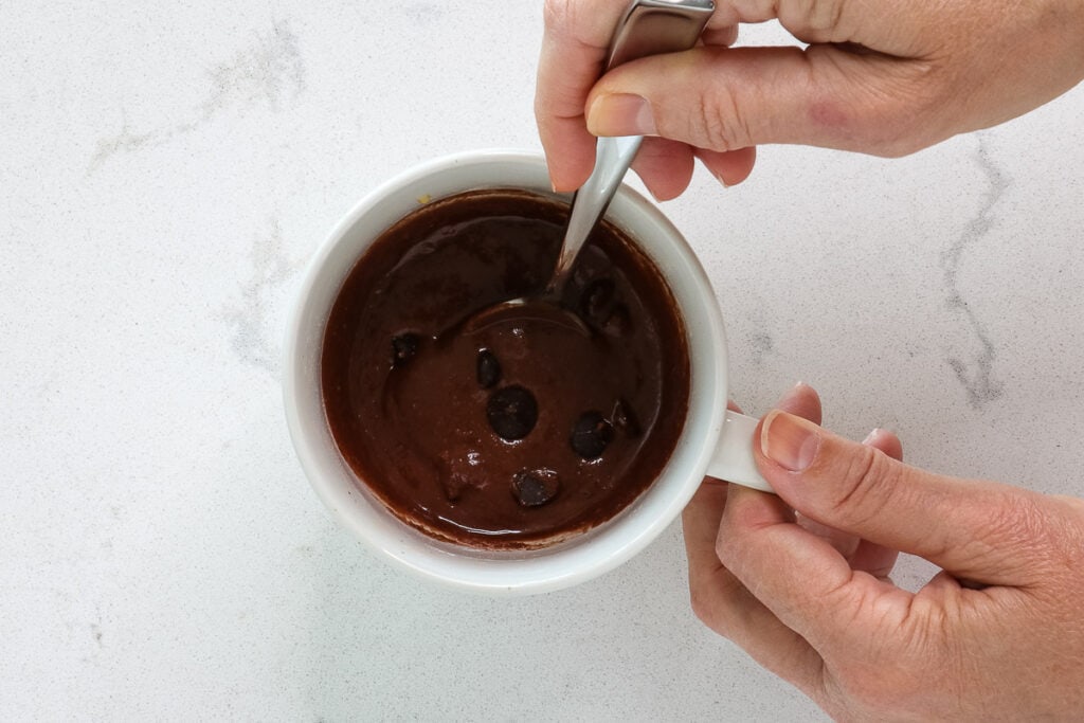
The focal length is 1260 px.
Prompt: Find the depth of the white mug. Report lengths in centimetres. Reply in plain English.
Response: It's roughly 27.9 centimetres from the lens.

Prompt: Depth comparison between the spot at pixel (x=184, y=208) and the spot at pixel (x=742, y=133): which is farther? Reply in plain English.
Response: The spot at pixel (x=184, y=208) is the farther one.

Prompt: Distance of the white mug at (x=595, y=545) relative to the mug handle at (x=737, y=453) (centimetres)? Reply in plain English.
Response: It's about 3.7 centimetres.

